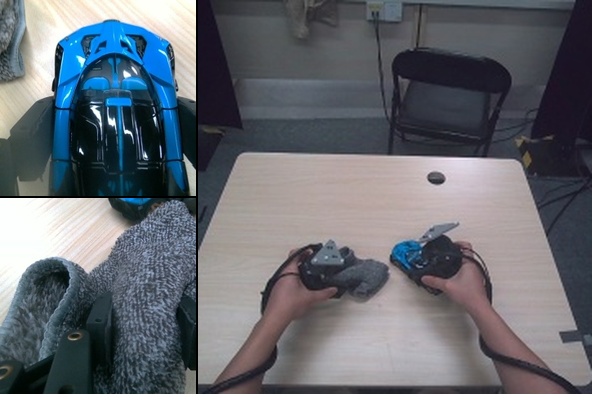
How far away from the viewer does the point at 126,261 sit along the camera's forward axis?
0.337 ft

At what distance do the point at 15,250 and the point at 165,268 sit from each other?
135 mm

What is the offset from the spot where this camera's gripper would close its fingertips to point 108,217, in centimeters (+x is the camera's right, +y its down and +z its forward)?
(-1.7, -8.5, 6.4)

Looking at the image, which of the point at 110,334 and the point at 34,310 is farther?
the point at 34,310

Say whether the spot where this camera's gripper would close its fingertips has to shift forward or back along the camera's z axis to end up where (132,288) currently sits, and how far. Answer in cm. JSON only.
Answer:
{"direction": "back", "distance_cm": 2.7}

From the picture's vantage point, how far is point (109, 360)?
77mm

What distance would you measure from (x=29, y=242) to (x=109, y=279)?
0.094 m

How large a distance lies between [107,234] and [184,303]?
0.109m

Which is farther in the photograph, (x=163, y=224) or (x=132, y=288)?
(x=163, y=224)

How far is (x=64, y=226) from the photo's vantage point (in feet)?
0.575

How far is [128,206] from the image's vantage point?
15.0cm

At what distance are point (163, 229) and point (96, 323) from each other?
0.072m

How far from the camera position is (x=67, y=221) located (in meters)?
0.178

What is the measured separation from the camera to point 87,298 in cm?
10.1

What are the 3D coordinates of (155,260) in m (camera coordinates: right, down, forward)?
(0.029, -0.018, 0.087)

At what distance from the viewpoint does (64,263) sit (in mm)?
99

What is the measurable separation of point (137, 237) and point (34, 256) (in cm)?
9.3

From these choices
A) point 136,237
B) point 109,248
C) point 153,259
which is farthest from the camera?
point 109,248

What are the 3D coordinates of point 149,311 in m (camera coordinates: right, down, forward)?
(0.022, 0.007, 0.075)

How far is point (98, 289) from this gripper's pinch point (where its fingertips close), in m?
0.029

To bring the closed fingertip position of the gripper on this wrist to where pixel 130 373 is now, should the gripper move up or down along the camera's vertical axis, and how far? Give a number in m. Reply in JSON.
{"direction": "down", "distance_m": 0.023}

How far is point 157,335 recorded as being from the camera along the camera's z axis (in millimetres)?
70

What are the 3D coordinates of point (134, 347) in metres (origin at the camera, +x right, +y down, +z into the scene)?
(0.015, 0.021, 0.070)

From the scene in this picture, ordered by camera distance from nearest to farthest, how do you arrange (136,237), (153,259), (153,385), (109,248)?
1. (153,385)
2. (153,259)
3. (136,237)
4. (109,248)

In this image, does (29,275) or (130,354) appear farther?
(29,275)

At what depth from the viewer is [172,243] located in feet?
0.309

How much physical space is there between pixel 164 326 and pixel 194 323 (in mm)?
12
